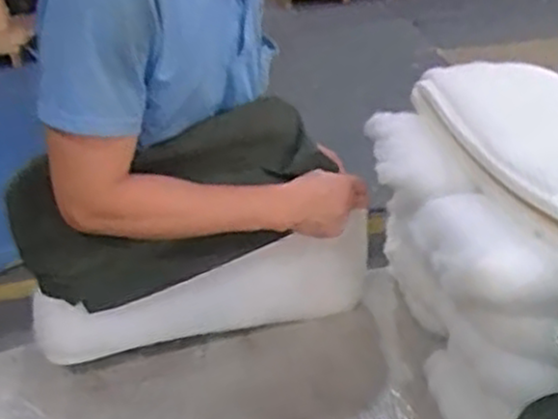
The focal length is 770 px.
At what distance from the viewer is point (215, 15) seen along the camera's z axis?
938mm

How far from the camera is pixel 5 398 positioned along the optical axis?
1.05 meters

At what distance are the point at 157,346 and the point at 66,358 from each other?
0.12 m

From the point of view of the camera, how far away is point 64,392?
104.6 centimetres

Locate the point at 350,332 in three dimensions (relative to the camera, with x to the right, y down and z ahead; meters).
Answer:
(0.104, 0.180, 1.124)

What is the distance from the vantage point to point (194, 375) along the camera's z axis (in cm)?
107.4

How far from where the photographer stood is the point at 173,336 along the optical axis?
107.1cm

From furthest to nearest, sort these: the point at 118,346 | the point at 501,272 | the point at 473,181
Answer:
1. the point at 118,346
2. the point at 473,181
3. the point at 501,272

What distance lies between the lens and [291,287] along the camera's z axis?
42.95 inches

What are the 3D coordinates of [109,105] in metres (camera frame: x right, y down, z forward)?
(-0.192, -0.117, 0.872)

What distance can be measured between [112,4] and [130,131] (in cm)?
14.4

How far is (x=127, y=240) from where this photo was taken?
95.5 cm

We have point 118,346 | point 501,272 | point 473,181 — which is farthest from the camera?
point 118,346

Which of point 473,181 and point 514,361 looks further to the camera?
point 473,181

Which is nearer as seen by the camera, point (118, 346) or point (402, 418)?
point (402, 418)

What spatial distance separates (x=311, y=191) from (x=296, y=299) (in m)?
0.19

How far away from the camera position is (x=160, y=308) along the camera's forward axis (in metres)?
1.02

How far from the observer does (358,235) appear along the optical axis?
1.08 metres

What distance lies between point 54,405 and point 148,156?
349mm

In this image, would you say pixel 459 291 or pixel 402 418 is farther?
pixel 402 418

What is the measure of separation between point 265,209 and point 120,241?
186mm

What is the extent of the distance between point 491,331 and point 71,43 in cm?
53.8

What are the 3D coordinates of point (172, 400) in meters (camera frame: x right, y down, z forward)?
(-0.142, 0.255, 1.034)
